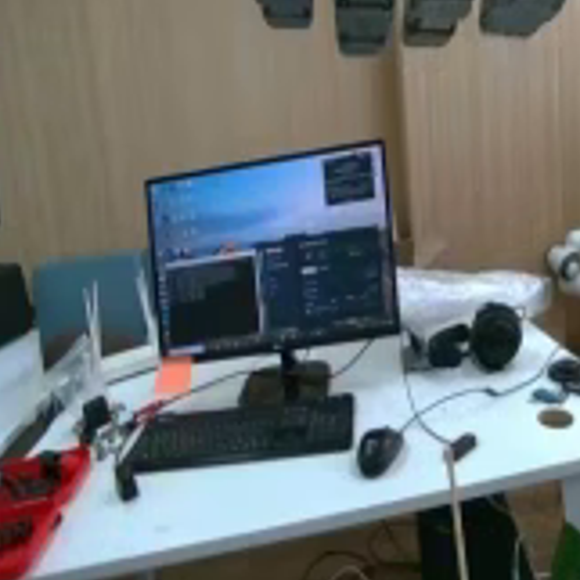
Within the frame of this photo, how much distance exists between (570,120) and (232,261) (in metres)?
2.25

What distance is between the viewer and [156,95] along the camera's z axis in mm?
2755

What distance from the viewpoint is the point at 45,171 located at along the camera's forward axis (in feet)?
9.33

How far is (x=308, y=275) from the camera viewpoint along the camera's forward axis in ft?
3.54

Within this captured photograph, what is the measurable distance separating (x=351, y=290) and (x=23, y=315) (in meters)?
0.83

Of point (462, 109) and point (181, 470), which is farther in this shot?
point (462, 109)

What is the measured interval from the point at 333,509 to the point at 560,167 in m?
2.33

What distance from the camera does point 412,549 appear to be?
172.7cm

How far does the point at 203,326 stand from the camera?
44.32 inches

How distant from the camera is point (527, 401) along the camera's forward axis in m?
0.90

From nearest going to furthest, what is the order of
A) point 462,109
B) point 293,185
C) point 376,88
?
point 293,185
point 462,109
point 376,88

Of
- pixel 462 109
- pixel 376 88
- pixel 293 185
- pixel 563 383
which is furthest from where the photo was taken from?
pixel 376 88

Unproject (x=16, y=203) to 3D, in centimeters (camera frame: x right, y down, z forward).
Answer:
(-151.1, -36.8, 287.1)

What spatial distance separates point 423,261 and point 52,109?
2.10 metres

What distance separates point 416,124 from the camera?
2444 mm

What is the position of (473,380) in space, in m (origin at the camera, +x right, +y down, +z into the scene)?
(0.383, 0.141, 1.005)

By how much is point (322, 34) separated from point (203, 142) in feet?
2.63

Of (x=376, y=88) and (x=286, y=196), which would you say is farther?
(x=376, y=88)

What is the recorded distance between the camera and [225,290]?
43.88 inches

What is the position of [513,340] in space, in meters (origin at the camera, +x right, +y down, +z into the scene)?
(0.470, 0.080, 1.003)

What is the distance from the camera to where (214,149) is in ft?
9.14

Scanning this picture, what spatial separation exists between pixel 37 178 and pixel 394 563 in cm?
240.1

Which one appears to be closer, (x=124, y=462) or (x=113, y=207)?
(x=124, y=462)
